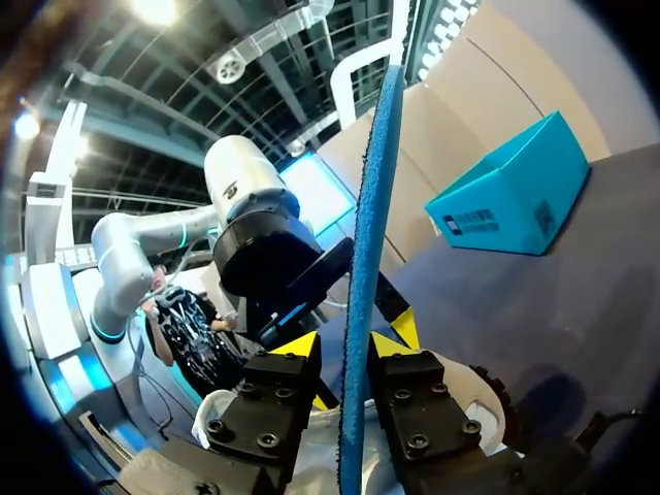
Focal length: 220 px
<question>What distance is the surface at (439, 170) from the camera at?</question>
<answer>approximately 1.799 m</answer>
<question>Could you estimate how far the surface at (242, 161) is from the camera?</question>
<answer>approximately 0.230 m</answer>
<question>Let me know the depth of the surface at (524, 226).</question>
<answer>approximately 0.232 m</answer>
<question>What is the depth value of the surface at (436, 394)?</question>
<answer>approximately 0.063 m</answer>
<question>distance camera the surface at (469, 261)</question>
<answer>approximately 0.410 m</answer>
